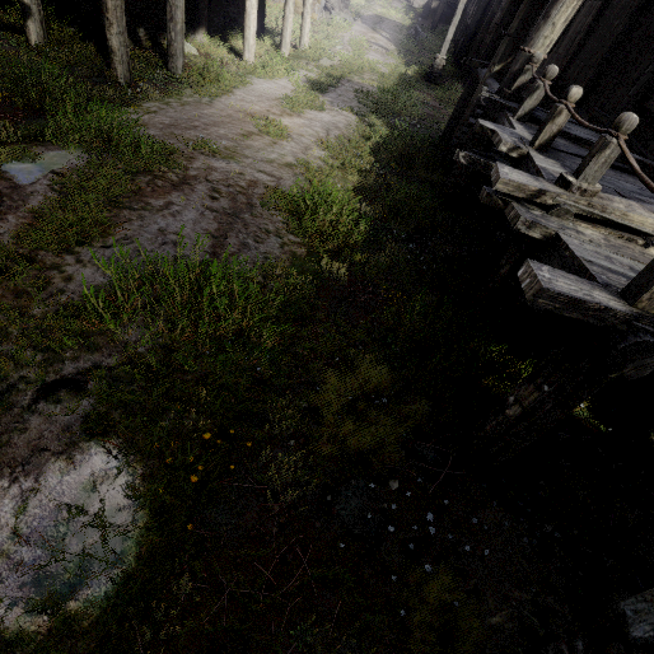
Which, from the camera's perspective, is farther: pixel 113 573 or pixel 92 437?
pixel 92 437

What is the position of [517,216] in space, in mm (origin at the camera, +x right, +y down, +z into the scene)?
(1796, -1028, 3961)

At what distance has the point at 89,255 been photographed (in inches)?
170

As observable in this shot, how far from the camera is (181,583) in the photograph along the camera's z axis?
2.29 meters

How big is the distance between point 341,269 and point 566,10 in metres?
6.19

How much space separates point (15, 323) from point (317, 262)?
3490mm

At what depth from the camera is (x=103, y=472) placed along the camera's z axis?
2670 mm

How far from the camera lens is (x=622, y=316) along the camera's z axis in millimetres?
2599

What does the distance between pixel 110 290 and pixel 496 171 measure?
13.6ft

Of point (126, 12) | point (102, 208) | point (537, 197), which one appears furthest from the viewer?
point (126, 12)

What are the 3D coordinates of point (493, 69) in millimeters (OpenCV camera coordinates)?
(3806, -5883, 9846)

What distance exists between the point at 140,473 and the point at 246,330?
1708 mm

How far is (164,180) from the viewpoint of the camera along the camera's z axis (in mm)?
6122

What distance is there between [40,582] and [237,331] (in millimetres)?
2422

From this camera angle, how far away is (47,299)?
370cm

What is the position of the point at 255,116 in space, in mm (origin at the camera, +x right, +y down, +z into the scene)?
(-1665, -4814, 9699)

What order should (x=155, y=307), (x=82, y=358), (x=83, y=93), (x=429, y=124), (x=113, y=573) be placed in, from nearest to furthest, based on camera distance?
(x=113, y=573) → (x=82, y=358) → (x=155, y=307) → (x=83, y=93) → (x=429, y=124)

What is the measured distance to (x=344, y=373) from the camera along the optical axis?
13.0ft

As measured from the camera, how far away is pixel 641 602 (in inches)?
80.7

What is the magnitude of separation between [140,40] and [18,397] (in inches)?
546

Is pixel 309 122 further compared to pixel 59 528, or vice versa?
pixel 309 122

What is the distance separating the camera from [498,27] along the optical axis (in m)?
11.2

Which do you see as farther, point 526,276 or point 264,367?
point 264,367
